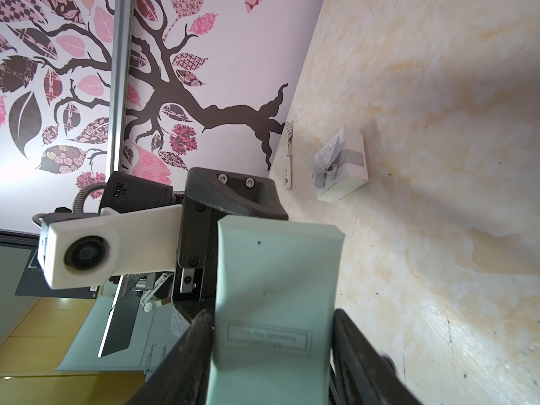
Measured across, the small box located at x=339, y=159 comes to 6 cm.
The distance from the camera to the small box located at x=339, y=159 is 29 cm.
